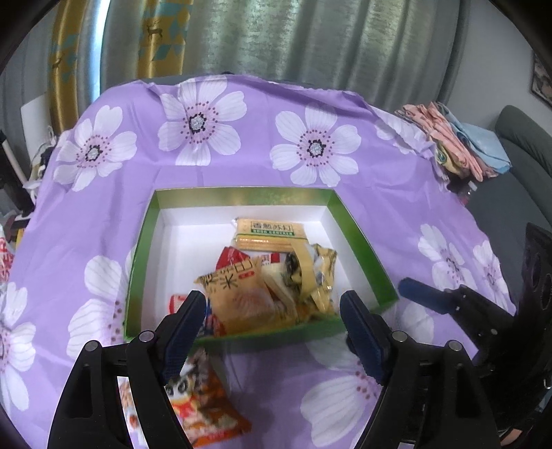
Checking: how far is pixel (x=211, y=369) from my camera right now? Answer: 146 millimetres
Checking: how far is pixel (x=188, y=271) from my camera right now? Answer: 257 millimetres
Checking: how far is pixel (x=197, y=191) from my camera right now? Answer: 269 millimetres
Checking: how far is pixel (x=257, y=267) from my camera right now? Answer: 223 millimetres
Checking: how far is pixel (x=240, y=170) from my camera right now? Answer: 460 millimetres
